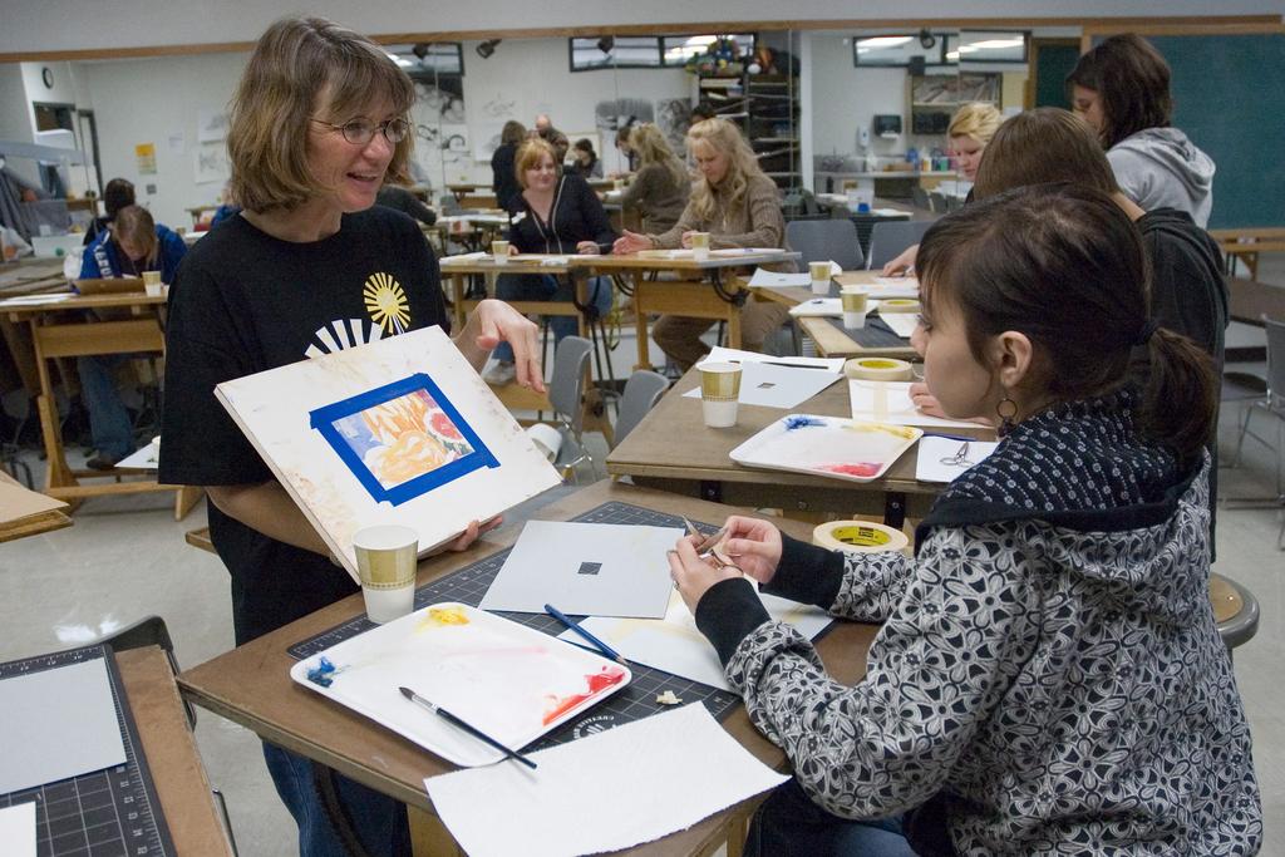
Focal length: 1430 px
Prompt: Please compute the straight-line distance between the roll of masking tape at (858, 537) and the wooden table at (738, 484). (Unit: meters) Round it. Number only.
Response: 0.37

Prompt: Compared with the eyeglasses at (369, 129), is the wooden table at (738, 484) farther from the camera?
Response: yes

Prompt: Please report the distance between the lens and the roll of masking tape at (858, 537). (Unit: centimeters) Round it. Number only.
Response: 173

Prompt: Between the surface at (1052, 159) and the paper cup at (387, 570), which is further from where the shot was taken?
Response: surface at (1052, 159)

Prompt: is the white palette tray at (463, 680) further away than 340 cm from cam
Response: no

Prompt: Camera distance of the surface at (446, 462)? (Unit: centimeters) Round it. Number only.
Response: 174

